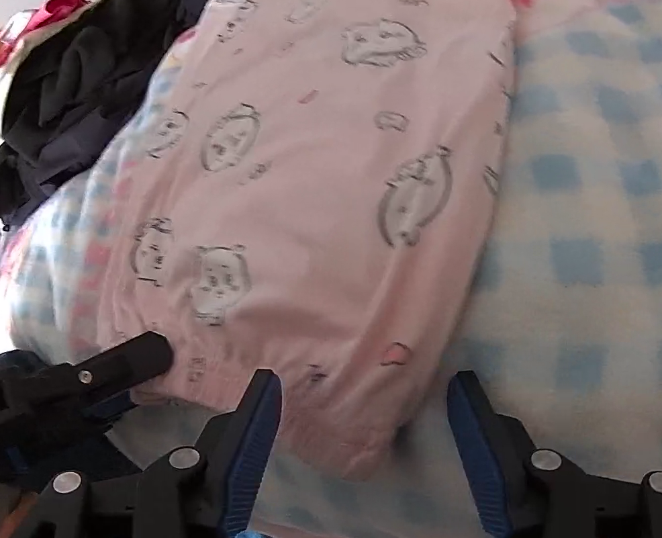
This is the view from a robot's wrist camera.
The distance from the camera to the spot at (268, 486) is 6in.
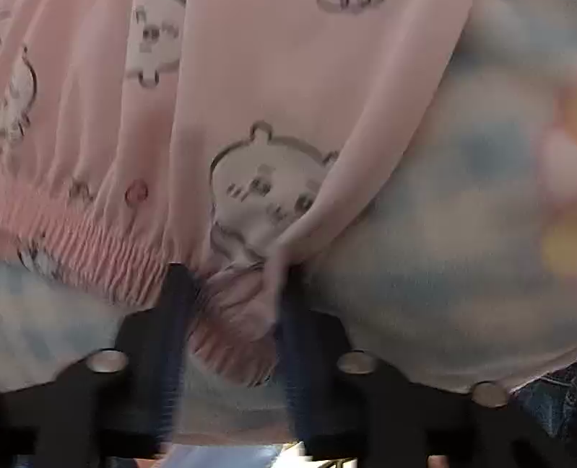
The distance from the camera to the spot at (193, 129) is 5in.
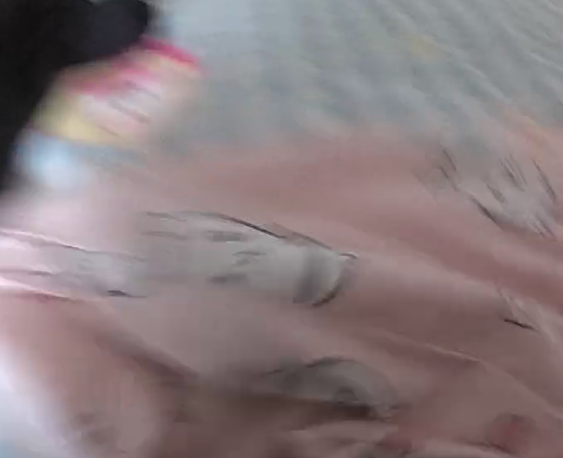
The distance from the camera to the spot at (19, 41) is 11in.
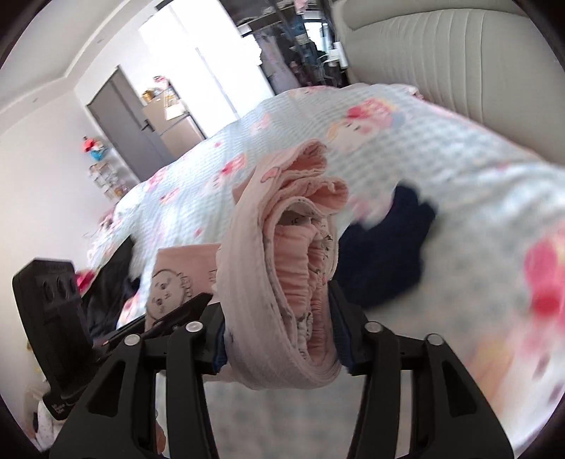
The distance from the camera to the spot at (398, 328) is 6in.
